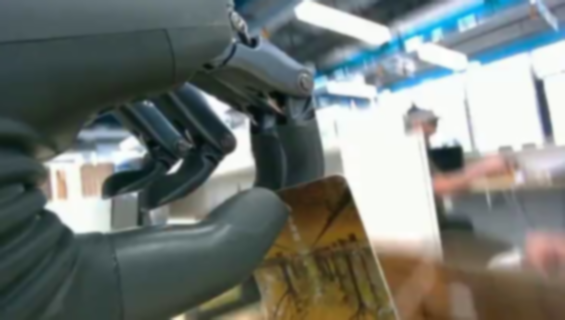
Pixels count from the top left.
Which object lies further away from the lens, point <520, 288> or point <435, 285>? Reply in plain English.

Point <435, 285> sits farther back.

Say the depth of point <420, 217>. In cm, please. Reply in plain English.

Point <420, 217> sits about 61 cm away.

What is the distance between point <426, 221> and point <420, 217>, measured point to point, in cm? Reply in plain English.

Around 2 cm, point to point.

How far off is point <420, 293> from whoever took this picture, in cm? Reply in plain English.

Close to 20 cm.

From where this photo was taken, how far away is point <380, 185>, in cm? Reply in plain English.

Roughly 55 cm from the viewpoint.

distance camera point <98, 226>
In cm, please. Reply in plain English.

It's 154 cm away.

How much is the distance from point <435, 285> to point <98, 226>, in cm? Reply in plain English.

My estimate is 165 cm.

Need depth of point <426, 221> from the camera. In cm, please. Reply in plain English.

62 cm, roughly.

